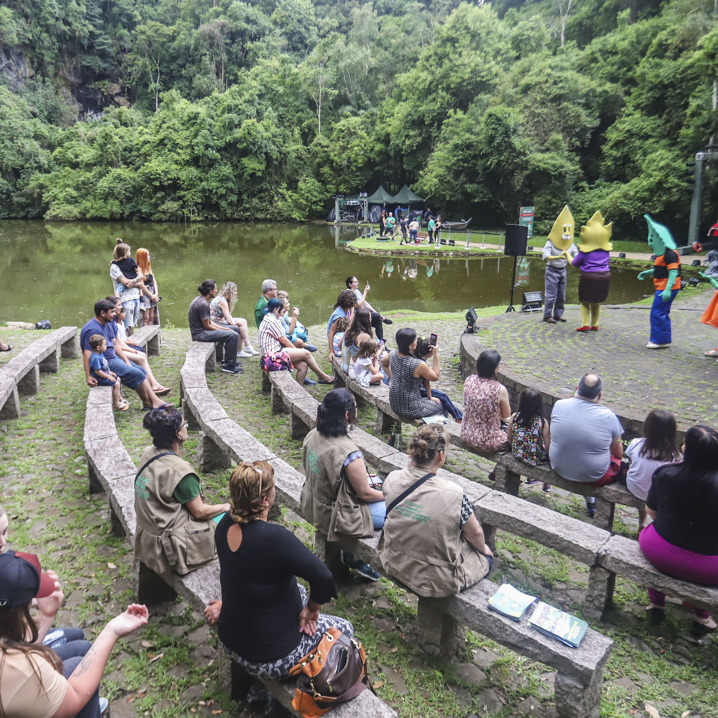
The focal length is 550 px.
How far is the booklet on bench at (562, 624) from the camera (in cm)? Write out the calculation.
Edge pixels: (532, 611), (583, 636)
Physical size: about 26.8 cm
Size in pixels = sqrt((583 - 532)^2 + (636 - 611)^2) = 57 px
Distance from the camera = focal length * physical size / size in pixels = 550 * 26.8 / 57 = 258.6 cm
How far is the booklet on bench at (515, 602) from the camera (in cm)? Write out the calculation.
Edge pixels: (489, 597), (524, 614)
Physical size: about 19.3 cm
Size in pixels = sqrt((524 - 489)^2 + (614 - 597)^2) = 39 px
Distance from the camera = focal length * physical size / size in pixels = 550 * 19.3 / 39 = 272.2 cm
